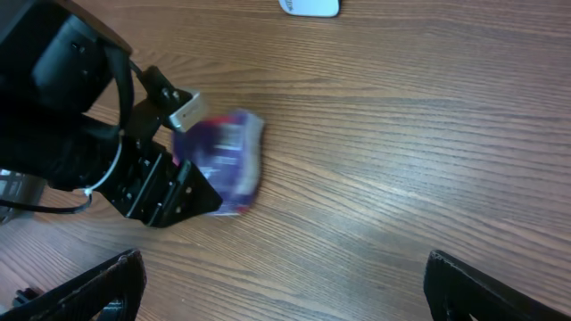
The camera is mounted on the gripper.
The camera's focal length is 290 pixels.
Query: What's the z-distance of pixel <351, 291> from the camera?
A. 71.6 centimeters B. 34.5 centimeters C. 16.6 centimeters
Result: B.
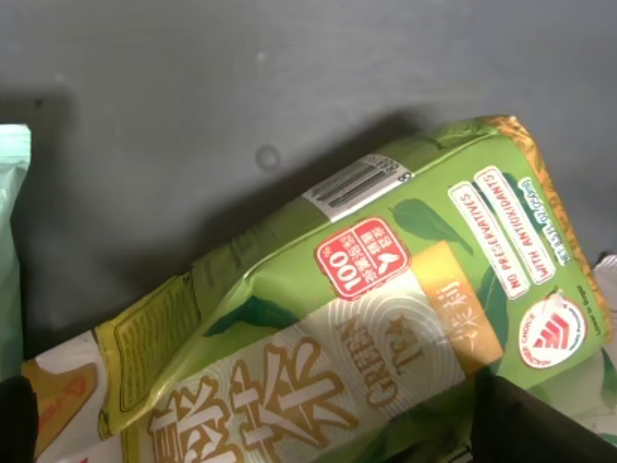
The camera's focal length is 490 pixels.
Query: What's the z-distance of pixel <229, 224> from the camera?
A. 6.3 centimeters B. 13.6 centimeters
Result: B.
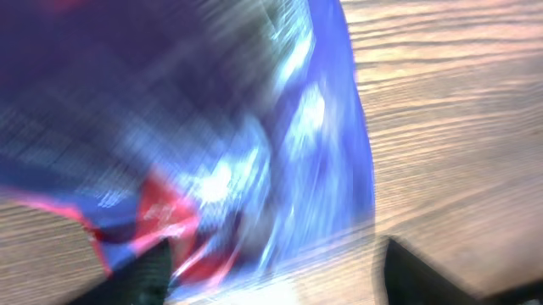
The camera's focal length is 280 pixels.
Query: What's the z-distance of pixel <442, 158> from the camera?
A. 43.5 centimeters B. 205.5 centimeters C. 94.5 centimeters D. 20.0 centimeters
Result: D.
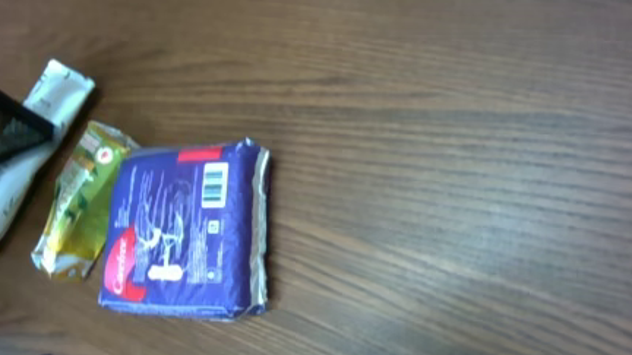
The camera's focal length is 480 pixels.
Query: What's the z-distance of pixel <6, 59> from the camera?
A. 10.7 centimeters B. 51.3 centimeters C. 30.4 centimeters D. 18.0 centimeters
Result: B.
